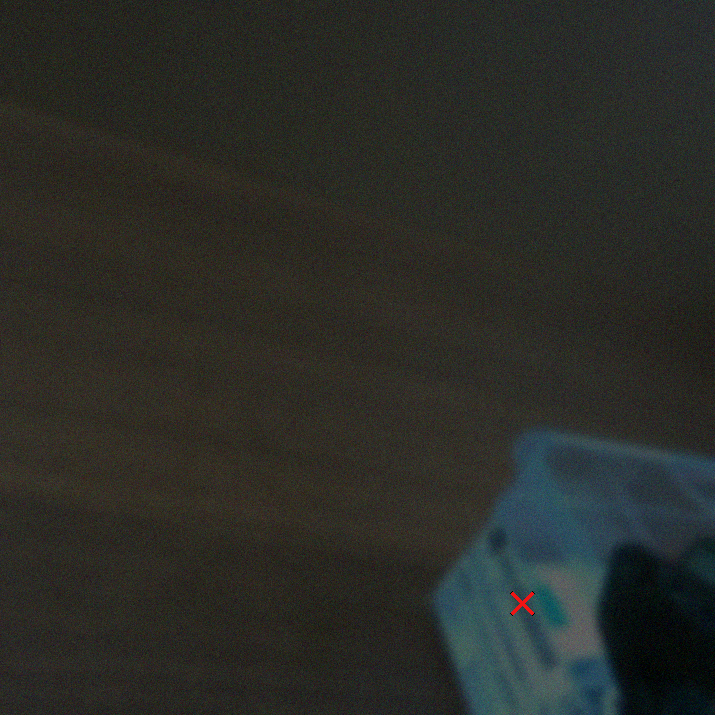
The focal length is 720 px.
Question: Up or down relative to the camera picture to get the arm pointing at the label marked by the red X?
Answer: Down.

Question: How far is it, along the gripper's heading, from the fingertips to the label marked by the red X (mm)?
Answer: About 121 mm.

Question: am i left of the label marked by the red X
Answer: Yep.

